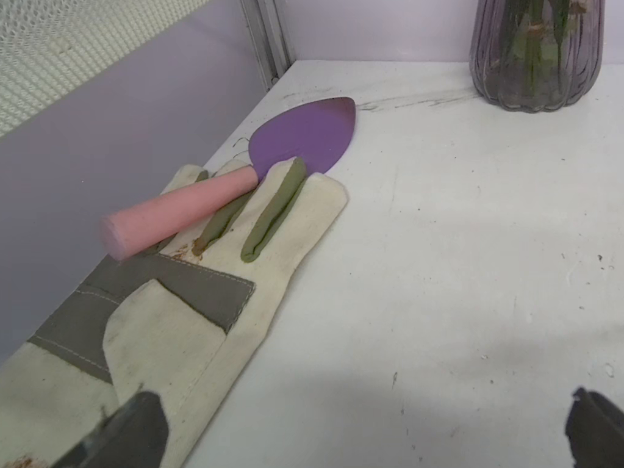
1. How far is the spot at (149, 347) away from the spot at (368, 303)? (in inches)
~4.7 inches
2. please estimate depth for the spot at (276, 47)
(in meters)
~0.482 meters
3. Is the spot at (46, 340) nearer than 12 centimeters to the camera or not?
no
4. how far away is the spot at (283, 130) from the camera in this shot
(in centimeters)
~37.2 centimeters
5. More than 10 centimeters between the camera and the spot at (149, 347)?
yes
